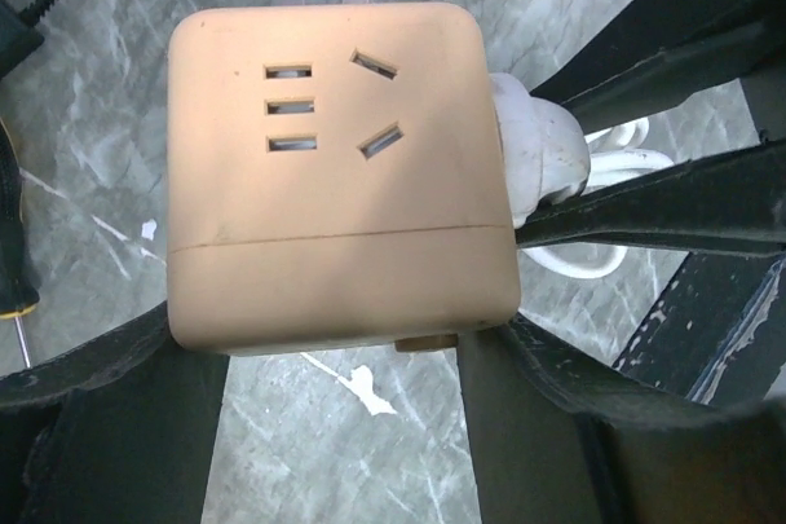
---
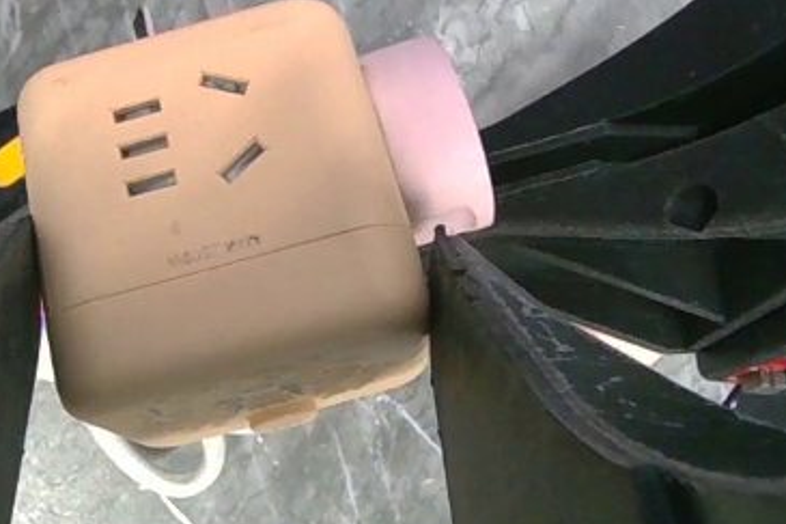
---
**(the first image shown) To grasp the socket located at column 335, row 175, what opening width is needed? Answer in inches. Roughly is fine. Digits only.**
2

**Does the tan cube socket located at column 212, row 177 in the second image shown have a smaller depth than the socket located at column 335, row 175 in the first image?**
Nope

